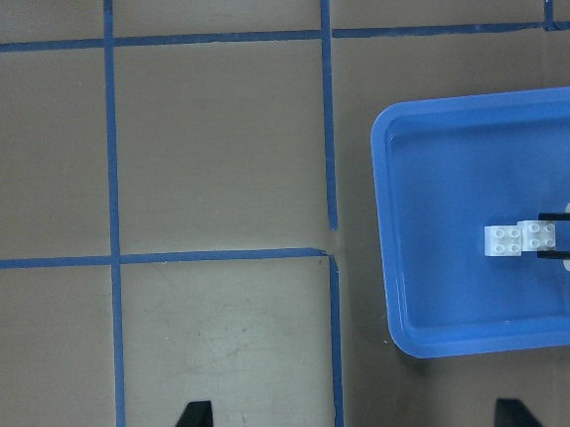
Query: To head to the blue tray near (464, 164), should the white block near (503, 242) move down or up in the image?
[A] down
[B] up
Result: B
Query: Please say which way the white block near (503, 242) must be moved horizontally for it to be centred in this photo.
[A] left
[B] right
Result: A
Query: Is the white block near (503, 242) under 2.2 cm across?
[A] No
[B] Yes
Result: A
